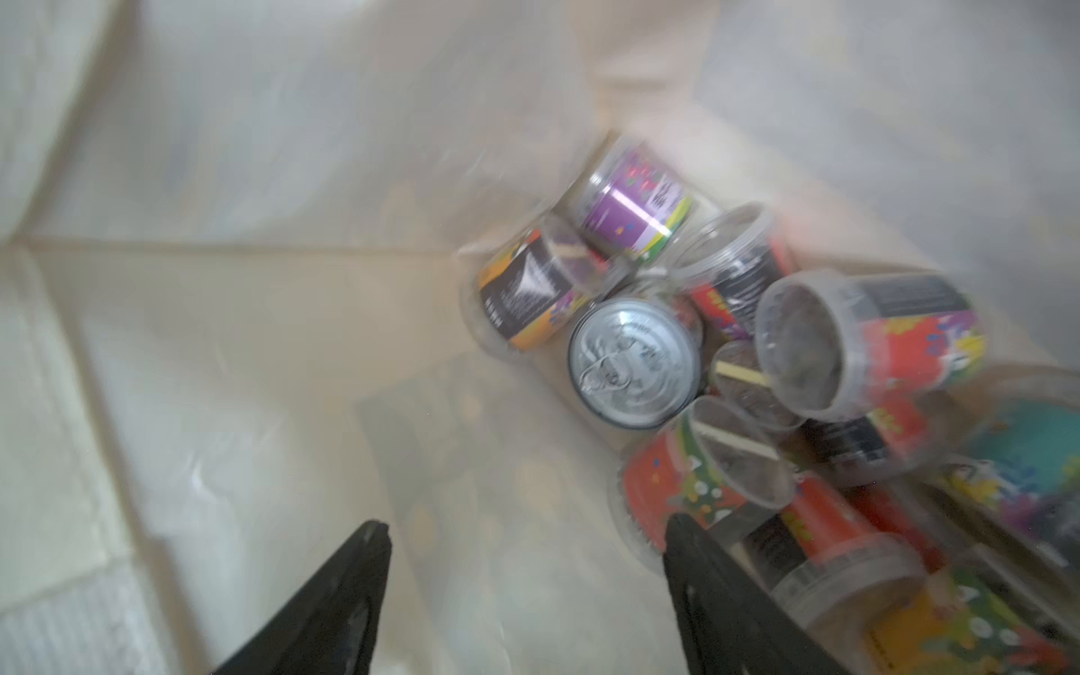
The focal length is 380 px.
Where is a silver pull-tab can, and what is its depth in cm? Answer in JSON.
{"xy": [633, 366], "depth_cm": 21.4}
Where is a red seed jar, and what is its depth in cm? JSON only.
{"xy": [702, 484], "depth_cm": 17.3}
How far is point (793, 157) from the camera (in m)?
0.191
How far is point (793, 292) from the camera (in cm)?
17.8
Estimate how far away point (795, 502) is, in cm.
18.7
